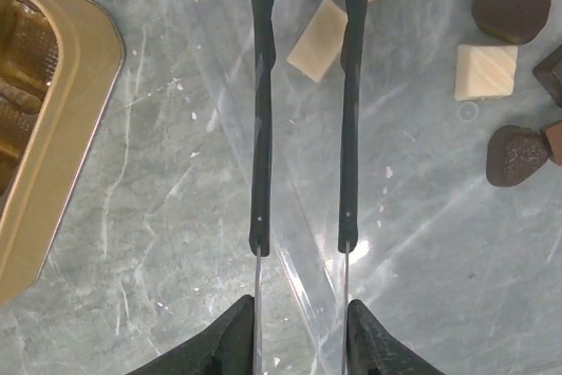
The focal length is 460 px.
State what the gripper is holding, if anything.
nothing
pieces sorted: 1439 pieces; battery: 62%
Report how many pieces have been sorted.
1439 pieces
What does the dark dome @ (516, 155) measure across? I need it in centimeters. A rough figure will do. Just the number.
3
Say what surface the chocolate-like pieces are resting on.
a grey marbled surface
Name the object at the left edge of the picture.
a golden plastic tray
